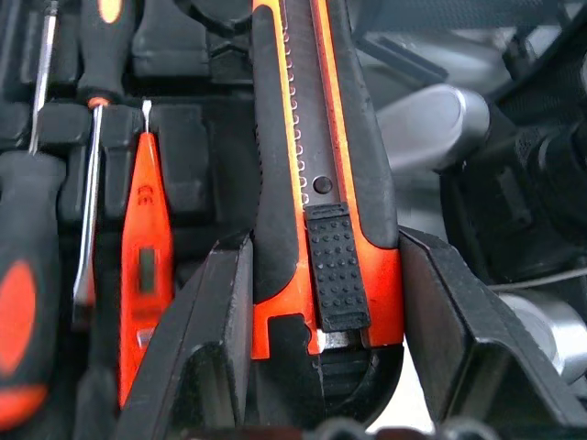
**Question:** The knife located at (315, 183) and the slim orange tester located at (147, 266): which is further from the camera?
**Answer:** slim orange tester

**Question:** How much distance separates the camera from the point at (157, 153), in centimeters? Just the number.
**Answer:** 15.3

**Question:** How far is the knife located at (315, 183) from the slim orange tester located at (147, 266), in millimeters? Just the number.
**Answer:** 70

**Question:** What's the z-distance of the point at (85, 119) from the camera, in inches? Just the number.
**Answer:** 5.9

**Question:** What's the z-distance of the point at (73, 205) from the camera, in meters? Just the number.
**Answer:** 0.136

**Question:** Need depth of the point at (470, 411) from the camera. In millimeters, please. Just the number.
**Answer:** 66

